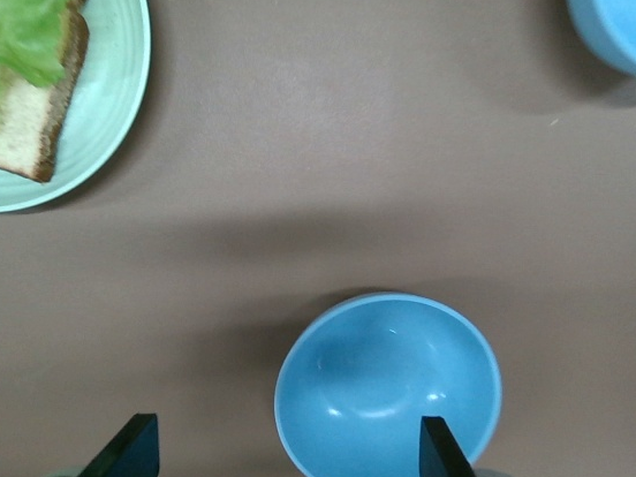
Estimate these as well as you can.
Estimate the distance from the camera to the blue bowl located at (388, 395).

298 mm

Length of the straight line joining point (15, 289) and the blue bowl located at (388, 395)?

254 mm

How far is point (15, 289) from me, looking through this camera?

284 mm

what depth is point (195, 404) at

304 mm

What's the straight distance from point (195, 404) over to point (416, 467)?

154 mm

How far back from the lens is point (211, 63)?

270 mm

